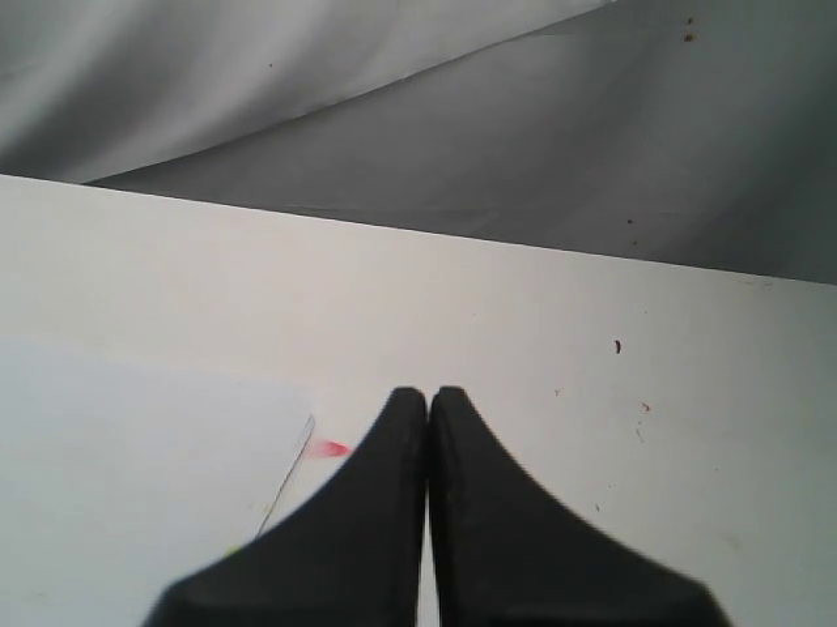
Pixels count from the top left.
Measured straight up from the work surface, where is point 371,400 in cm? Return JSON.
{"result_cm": 0.0}
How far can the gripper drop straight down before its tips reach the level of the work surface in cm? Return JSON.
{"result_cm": 24.9}
